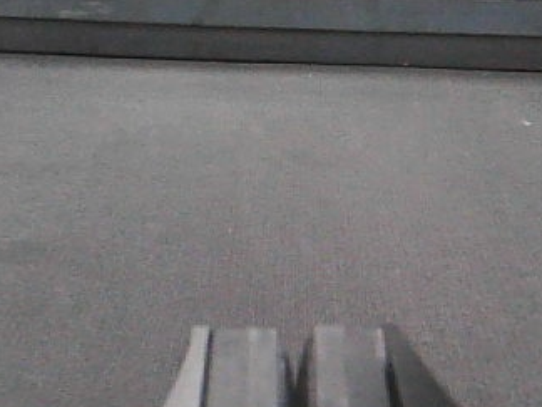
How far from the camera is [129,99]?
0.803 meters

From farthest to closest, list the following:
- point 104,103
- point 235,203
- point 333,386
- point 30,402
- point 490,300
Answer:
point 104,103 > point 235,203 > point 490,300 > point 30,402 > point 333,386

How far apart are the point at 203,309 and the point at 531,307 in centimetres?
18.7

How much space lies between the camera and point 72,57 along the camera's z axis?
92.8 cm

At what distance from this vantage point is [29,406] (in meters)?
0.390

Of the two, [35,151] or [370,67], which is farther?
[370,67]

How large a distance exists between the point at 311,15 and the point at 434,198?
0.359 meters

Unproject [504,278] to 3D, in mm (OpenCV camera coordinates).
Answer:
(142, 46, 505)

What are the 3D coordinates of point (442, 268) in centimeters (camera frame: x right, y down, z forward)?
(10.6, 4.0, 51.5)

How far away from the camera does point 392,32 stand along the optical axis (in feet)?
2.952

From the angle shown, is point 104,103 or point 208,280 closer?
point 208,280

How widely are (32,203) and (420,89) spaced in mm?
432

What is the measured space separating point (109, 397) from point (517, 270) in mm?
263

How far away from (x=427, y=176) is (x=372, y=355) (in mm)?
552

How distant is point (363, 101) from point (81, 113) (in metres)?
0.272

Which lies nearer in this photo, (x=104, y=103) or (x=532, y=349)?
(x=532, y=349)

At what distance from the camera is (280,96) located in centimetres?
81.9

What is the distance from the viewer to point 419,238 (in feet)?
1.806

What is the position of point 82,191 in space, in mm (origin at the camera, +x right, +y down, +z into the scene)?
(-137, -9, 607)

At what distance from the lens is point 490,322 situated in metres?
0.462

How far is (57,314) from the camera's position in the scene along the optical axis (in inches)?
18.12

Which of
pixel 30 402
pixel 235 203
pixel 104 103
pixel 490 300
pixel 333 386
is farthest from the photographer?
pixel 104 103

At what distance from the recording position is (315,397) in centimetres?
9.8
